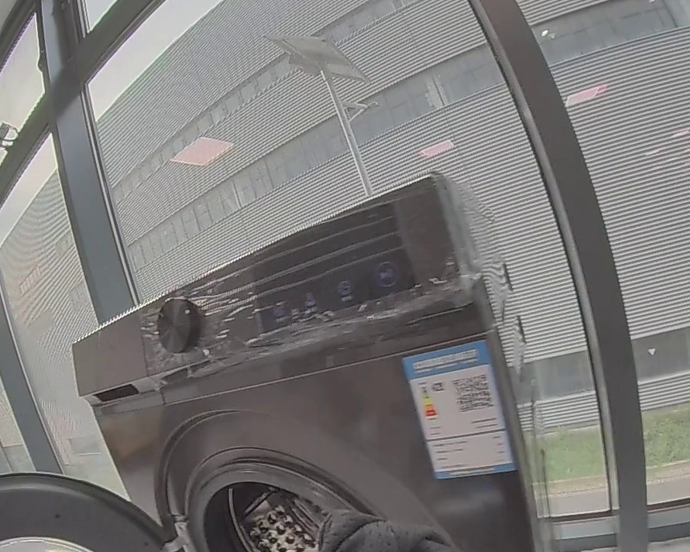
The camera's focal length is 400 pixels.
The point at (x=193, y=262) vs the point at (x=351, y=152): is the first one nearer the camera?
no
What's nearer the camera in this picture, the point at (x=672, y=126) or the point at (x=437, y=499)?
the point at (x=437, y=499)
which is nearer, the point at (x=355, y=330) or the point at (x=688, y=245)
the point at (x=355, y=330)
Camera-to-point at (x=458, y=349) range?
11.6 in
